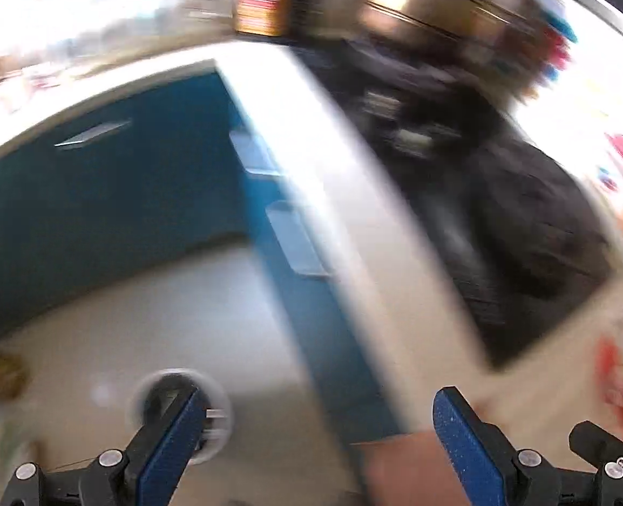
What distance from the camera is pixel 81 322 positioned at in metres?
0.991

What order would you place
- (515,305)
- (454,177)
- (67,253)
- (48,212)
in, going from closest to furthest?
(515,305)
(454,177)
(48,212)
(67,253)

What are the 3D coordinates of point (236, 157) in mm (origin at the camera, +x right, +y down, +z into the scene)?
(-203, -266, 868)

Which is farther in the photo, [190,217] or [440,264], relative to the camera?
[190,217]

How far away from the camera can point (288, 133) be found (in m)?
0.462

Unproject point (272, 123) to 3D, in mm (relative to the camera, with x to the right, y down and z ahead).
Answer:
(-59, -197, 472)

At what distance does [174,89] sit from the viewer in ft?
1.999

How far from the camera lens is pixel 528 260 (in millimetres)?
400

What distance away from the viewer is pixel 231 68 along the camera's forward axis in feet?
1.812

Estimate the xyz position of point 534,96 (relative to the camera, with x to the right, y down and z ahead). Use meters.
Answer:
(0.487, -0.373, 0.561)

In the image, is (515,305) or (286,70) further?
(286,70)

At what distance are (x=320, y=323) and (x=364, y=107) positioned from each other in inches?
15.51

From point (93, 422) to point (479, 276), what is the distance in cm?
117.5

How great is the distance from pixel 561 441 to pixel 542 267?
247mm

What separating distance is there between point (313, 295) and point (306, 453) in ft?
2.053

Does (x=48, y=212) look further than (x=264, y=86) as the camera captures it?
Yes

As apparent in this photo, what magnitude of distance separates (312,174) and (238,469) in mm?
900

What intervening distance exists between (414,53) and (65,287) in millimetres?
1224

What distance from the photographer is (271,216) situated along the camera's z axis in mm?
678

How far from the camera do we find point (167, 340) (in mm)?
1014

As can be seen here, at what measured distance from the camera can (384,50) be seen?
1.779 feet

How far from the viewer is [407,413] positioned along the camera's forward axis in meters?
0.284

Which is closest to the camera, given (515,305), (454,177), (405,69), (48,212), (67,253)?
(515,305)
